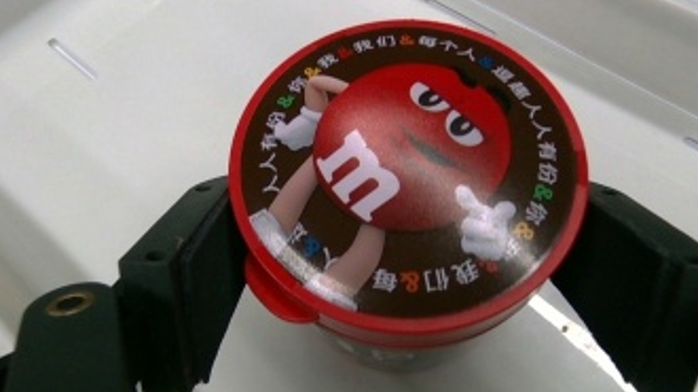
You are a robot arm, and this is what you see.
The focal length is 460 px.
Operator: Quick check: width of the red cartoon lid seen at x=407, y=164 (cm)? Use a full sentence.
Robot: A gripper closing on the red cartoon lid seen at x=407, y=164 needs an opening of about 6.2 centimeters.
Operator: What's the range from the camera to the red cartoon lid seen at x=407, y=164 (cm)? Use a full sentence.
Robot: The distance from the camera to the red cartoon lid seen at x=407, y=164 is 8.2 centimeters.
